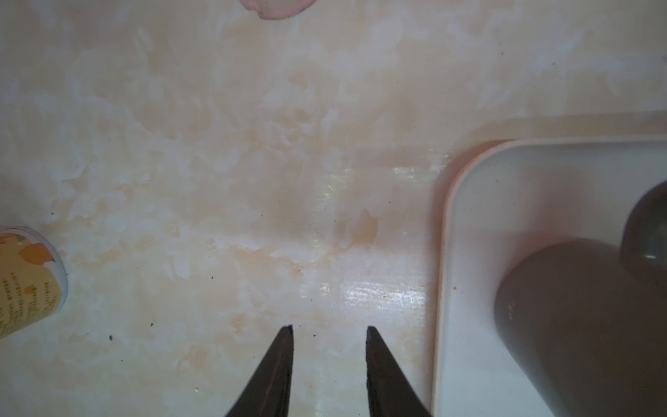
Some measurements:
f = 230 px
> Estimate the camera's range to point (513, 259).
The camera is 128 millimeters from point (513, 259).
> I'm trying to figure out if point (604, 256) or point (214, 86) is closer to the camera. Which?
Point (604, 256) is in front.
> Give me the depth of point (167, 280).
172 millimeters from the camera.
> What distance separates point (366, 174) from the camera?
I'd say 137 millimeters.
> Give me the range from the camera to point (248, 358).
Depth: 171 millimeters.
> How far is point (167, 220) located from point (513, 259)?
That's roughly 219 millimeters.
